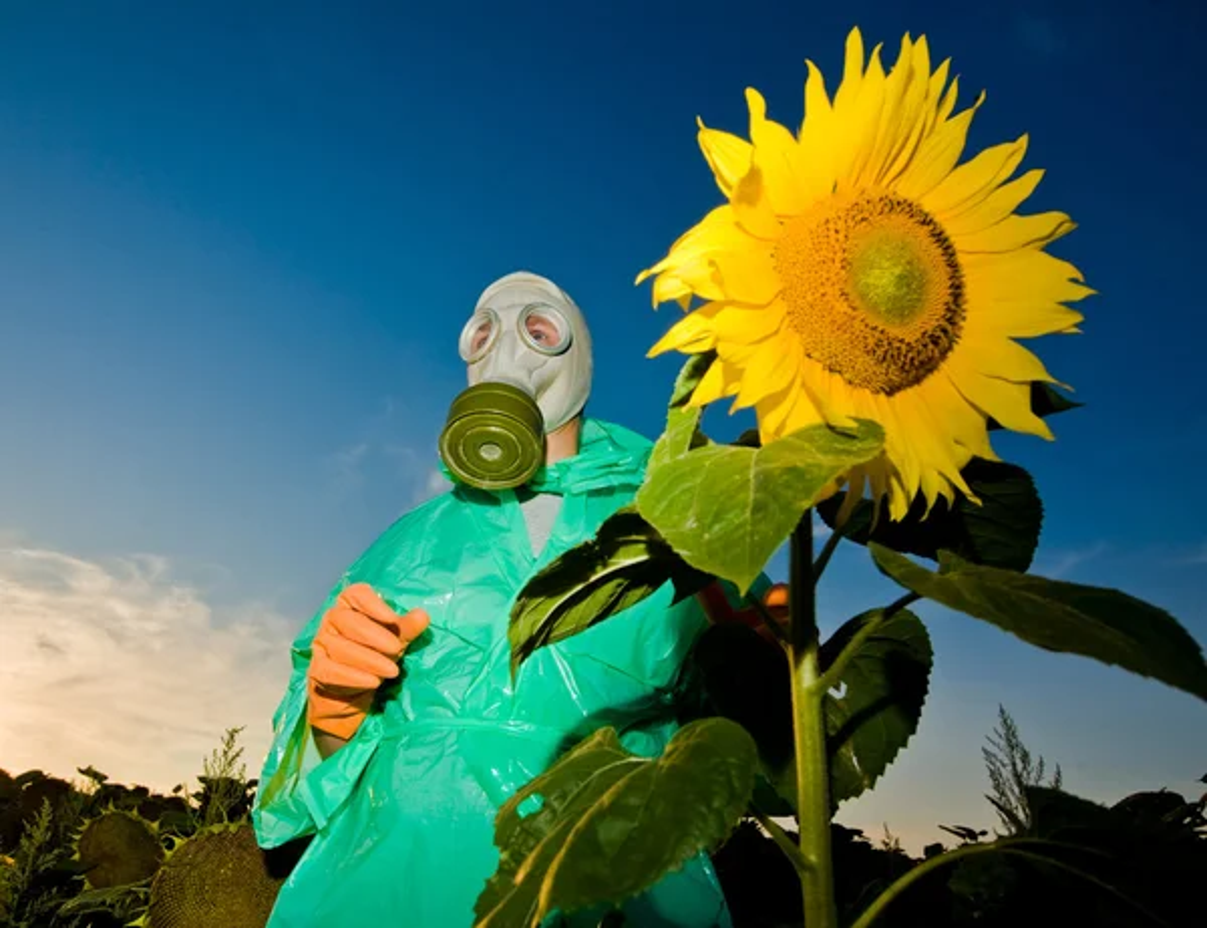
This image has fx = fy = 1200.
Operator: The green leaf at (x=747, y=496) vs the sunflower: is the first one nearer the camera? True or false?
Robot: true
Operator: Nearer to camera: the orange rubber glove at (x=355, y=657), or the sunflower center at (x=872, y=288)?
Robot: sunflower center
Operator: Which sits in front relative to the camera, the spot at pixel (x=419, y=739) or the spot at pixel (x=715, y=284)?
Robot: spot at pixel (x=715, y=284)
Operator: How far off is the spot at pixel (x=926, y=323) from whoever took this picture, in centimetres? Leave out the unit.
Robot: 85.2
